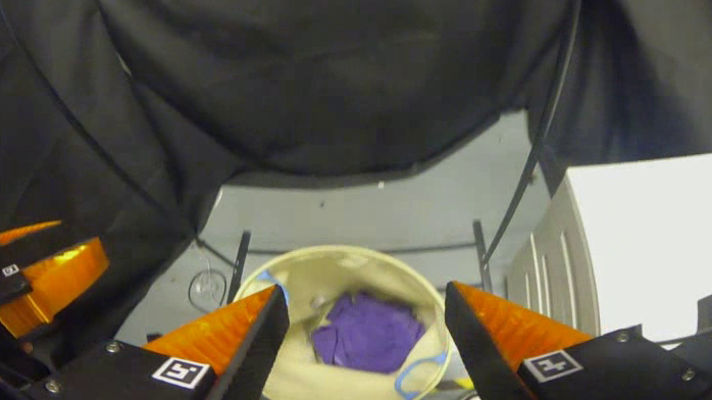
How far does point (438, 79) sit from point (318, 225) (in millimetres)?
757

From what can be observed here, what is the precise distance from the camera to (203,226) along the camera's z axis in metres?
1.364

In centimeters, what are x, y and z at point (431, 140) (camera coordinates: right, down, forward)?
(30.0, -26.0, 124.1)

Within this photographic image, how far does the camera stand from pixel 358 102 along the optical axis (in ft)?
3.641

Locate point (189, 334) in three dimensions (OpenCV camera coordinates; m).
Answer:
(-0.061, 0.060, 0.102)

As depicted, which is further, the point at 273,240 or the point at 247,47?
the point at 273,240

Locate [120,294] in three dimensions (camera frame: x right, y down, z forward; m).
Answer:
(-1.041, 0.540, 1.152)

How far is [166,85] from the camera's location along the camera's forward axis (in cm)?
103.5

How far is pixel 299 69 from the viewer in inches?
39.97

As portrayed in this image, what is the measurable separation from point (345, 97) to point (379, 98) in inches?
4.87

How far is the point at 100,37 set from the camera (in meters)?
0.776

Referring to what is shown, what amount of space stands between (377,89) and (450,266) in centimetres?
73.6

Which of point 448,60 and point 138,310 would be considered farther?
point 138,310

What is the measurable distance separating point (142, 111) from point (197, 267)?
0.759 meters

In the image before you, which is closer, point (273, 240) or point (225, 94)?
point (225, 94)

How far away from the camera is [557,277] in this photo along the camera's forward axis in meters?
0.523

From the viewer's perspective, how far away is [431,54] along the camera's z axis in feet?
3.150

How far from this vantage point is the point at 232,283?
1.187 meters

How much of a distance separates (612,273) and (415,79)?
36.02 inches

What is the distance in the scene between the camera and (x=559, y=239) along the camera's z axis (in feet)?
1.745

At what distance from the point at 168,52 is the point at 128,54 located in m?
0.188
